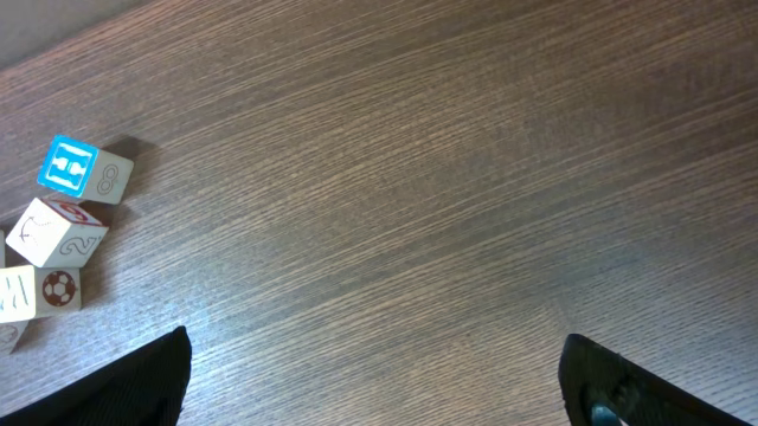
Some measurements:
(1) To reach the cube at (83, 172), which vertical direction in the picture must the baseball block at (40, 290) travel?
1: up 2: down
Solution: 1
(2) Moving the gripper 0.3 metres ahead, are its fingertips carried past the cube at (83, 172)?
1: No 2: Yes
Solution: 2
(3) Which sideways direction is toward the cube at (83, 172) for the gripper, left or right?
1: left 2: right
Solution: 1
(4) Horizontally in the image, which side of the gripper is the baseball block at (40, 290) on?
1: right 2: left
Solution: 2
